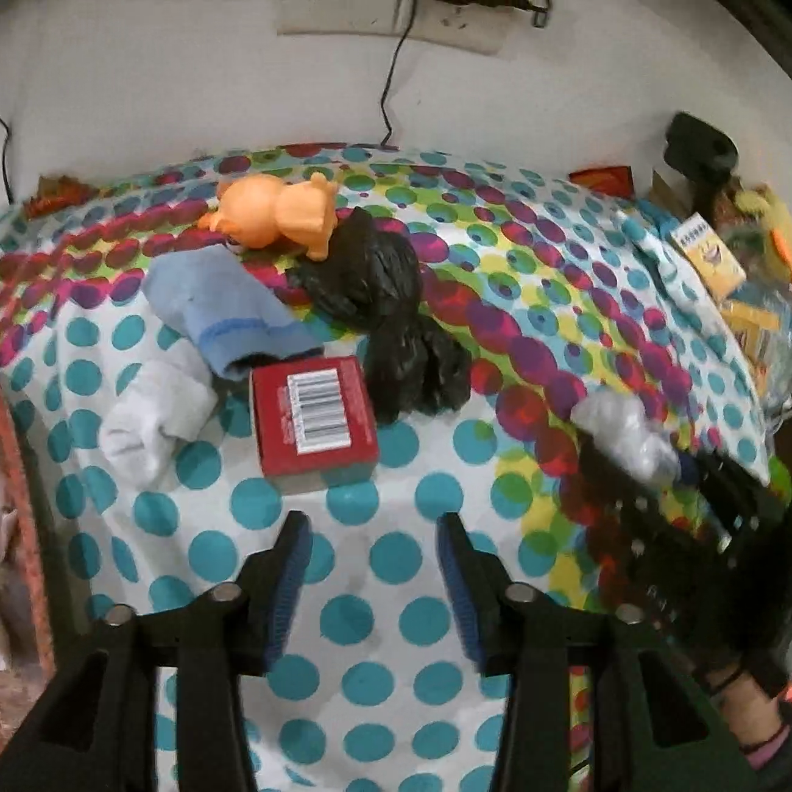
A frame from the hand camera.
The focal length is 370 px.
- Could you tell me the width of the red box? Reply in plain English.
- Something like 4.5 cm.
